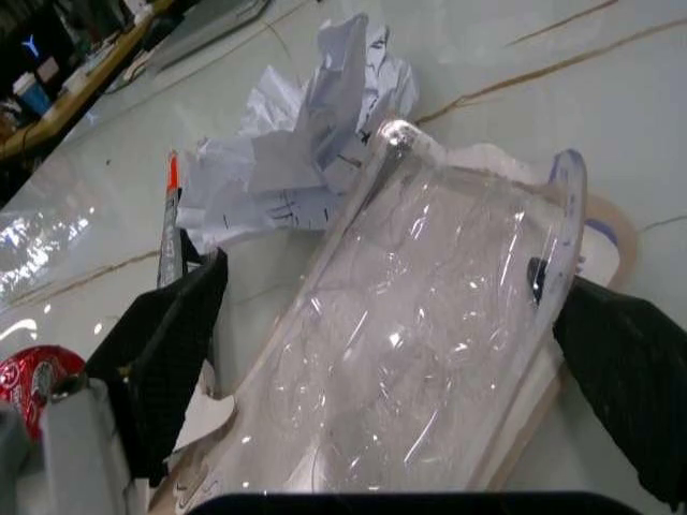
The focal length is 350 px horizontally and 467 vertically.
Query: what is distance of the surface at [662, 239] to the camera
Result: Seen from the camera, the surface at [662, 239] lies at a depth of 105 mm.
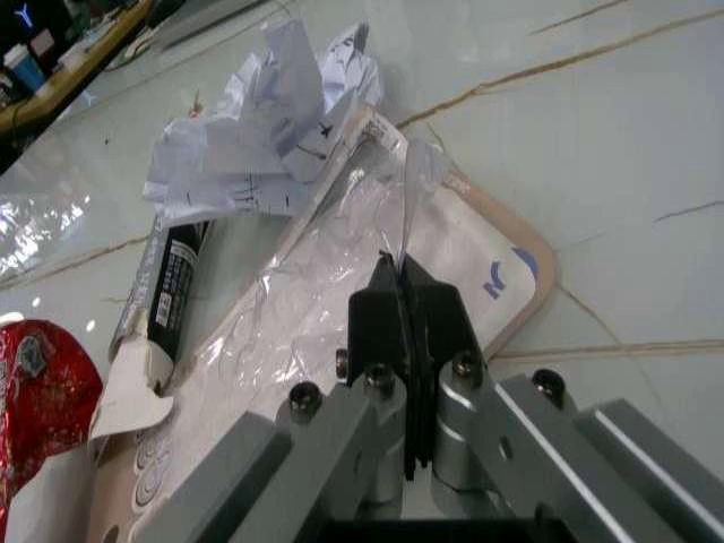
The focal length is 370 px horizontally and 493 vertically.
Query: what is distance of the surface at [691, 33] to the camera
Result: Seen from the camera, the surface at [691, 33] lies at a depth of 149 mm.
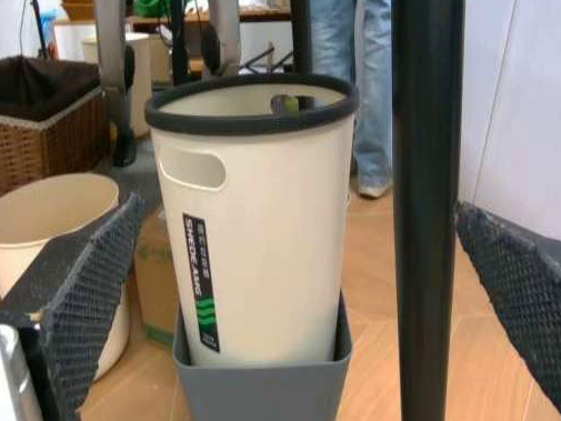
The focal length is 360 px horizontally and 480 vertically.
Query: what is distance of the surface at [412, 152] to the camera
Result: Seen from the camera, the surface at [412, 152] lies at a depth of 256 mm.
